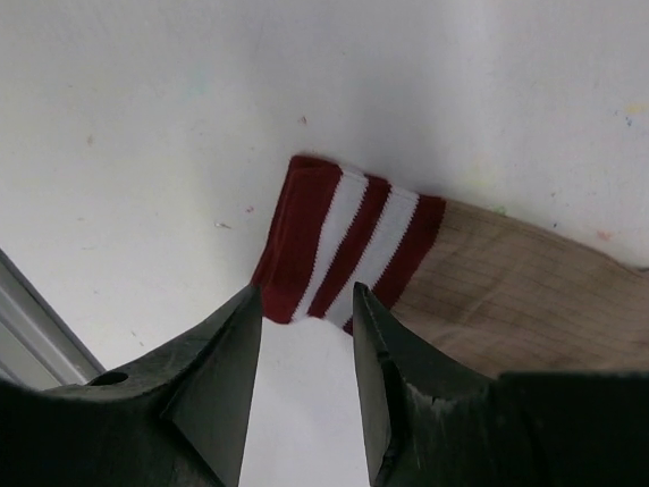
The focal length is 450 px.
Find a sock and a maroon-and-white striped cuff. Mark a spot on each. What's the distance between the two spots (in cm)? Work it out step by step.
Sock: at (507, 295), depth: about 17.7 cm
Maroon-and-white striped cuff: at (346, 227), depth: about 17.0 cm
Gap in the image plane: about 7.0 cm
Depth gap = 17.7 - 17.0 = 0.7 cm
Total distance = sqrt(gap in the image plane^2 + depth gap^2) = sqrt(7.0^2 + 0.7^2) = 7.0 cm
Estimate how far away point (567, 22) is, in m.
0.126
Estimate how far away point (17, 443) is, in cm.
3.7
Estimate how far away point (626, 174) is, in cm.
14.8
